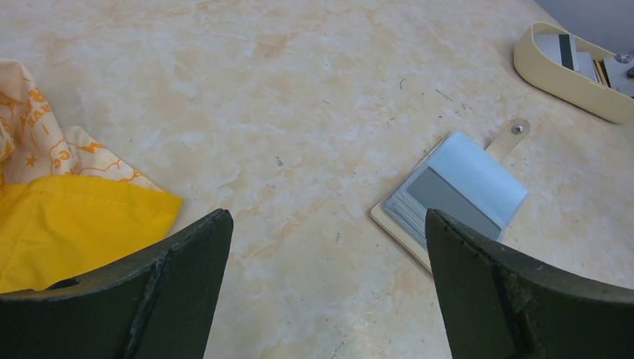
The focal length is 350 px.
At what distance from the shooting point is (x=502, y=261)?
0.09 metres

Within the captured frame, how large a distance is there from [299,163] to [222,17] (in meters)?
0.20

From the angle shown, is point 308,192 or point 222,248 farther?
point 308,192

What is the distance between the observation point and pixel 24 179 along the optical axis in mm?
233

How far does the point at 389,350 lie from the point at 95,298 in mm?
225

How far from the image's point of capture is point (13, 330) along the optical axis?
0.05 m

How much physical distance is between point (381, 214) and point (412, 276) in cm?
5.5

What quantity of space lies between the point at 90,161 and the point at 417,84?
335 millimetres

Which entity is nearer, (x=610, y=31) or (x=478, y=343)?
(x=478, y=343)

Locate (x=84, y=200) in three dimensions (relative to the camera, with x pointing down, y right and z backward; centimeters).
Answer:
(1.3, -14.6, -22.2)

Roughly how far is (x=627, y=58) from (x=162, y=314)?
0.63 metres

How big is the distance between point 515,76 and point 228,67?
383 mm

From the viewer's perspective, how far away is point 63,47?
312 millimetres

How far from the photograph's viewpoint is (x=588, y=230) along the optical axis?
0.35 m

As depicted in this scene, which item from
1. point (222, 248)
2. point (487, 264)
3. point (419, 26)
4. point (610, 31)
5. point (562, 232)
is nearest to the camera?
point (487, 264)

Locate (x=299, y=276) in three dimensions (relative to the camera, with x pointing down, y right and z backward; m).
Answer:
(0.071, -0.013, -0.258)

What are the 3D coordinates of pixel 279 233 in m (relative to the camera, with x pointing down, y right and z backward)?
(0.041, -0.029, -0.272)

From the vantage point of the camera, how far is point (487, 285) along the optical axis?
0.293 feet

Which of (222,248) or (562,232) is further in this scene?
(562,232)

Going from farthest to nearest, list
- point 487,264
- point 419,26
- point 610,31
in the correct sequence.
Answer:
point 610,31 → point 419,26 → point 487,264

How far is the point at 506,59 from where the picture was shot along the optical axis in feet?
1.60

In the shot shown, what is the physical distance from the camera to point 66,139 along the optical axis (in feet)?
0.86

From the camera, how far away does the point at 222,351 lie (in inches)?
8.74
